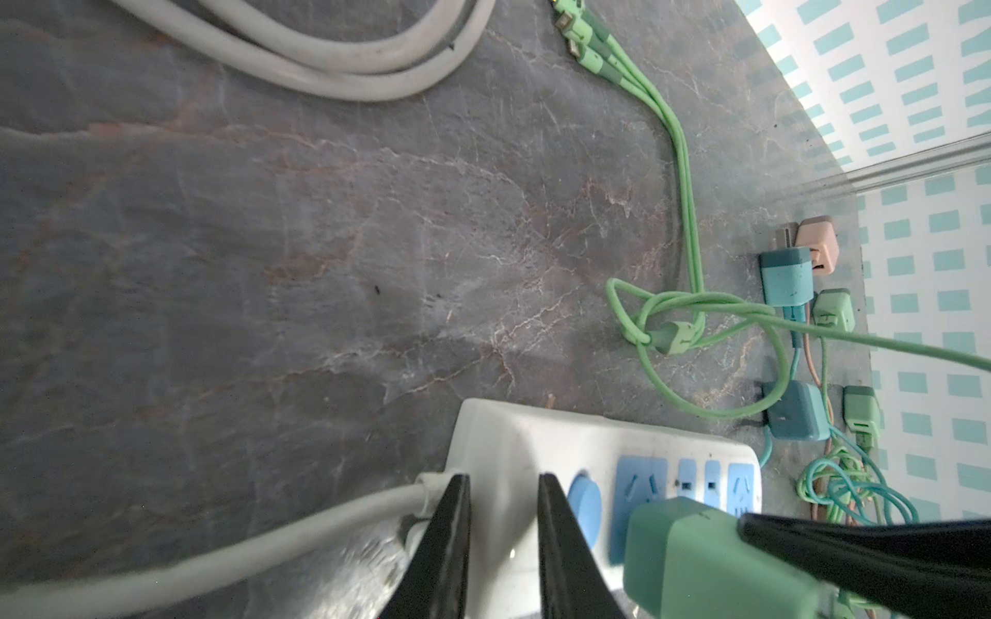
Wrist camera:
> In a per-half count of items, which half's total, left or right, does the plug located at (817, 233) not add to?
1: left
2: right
1
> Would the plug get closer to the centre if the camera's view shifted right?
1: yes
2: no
1
